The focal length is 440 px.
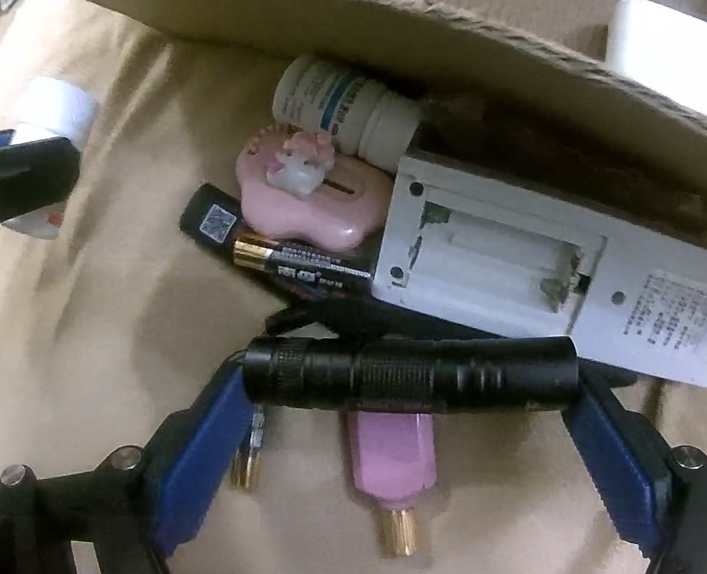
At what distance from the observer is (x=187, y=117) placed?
15.5cm

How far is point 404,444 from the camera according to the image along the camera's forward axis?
126 mm

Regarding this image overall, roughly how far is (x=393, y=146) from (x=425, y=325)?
54mm

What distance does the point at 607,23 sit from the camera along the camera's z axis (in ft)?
0.396

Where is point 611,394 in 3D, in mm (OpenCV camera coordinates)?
(60, 27, 89)

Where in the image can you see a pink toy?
[307, 199]

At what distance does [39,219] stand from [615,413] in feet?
0.549

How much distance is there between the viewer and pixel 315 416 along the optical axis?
5.43 inches

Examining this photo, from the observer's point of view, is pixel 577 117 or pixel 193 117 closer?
pixel 577 117

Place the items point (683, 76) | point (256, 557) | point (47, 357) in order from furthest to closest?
point (47, 357) → point (256, 557) → point (683, 76)

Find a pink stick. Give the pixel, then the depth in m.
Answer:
[393, 457], 0.126 m

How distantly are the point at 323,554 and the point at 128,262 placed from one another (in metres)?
0.128

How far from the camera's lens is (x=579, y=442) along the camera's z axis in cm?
9.4

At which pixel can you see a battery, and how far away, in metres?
[307, 267], 0.132 metres

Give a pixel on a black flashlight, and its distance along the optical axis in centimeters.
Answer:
(414, 371), 10.6 centimeters

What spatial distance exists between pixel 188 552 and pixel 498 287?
154 millimetres

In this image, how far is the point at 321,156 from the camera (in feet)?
0.432

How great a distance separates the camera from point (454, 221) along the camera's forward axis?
120mm

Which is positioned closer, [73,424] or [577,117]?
[577,117]

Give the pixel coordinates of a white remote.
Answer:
(557, 278)

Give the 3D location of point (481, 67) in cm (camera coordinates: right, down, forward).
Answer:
(2.4, -4.2, 7.4)

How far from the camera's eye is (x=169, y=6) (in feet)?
0.331
